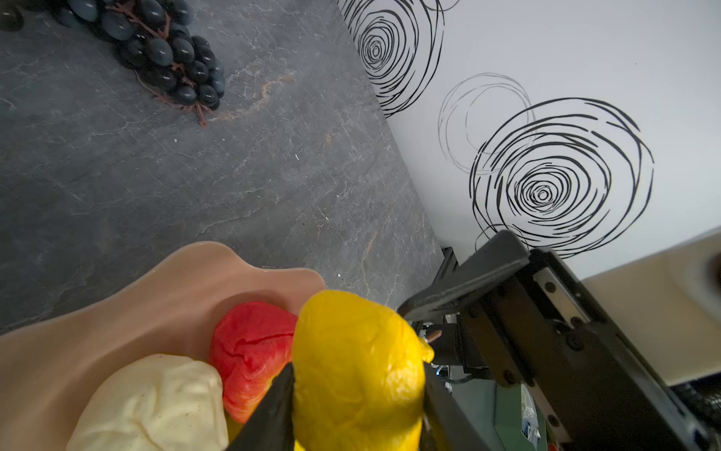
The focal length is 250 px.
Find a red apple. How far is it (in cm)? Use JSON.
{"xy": [251, 342], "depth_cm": 16.7}
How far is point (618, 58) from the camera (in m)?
0.435
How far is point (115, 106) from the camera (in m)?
0.208
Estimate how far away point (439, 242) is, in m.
0.711
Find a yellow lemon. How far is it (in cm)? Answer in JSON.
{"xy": [361, 354], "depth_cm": 6.9}
